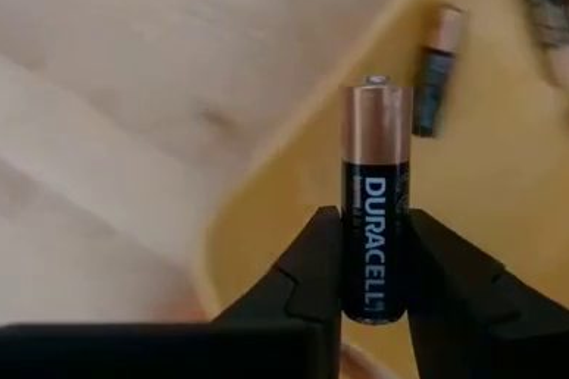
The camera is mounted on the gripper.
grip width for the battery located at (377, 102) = 1.3 cm
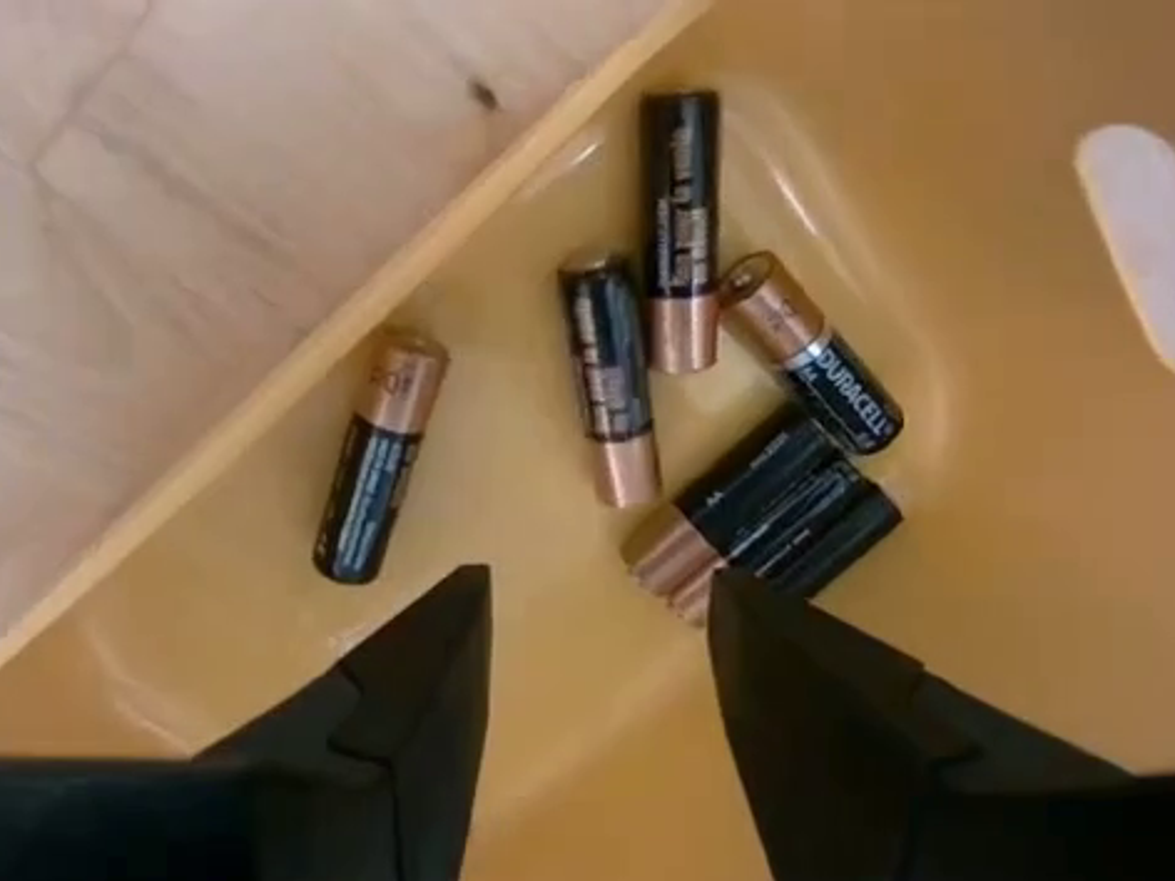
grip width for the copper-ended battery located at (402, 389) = 1.3 cm
